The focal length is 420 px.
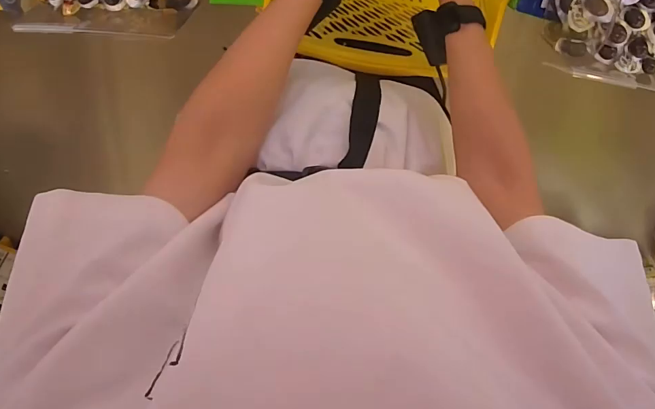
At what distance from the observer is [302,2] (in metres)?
0.38

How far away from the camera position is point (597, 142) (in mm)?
1892

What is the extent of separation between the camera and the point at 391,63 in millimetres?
525

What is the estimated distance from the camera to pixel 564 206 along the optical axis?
7.018 feet

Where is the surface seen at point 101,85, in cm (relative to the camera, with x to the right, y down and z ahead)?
(-103.1, -48.4, 162.0)

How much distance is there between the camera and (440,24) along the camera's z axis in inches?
16.81

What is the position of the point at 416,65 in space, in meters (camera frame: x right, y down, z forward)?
(0.119, -0.186, 0.533)

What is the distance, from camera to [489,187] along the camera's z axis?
374mm

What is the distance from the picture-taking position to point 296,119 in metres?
0.40

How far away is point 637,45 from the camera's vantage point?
376mm

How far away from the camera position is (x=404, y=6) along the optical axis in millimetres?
651

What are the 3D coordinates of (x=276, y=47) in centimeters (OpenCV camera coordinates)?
(-4.9, -14.0, 36.0)
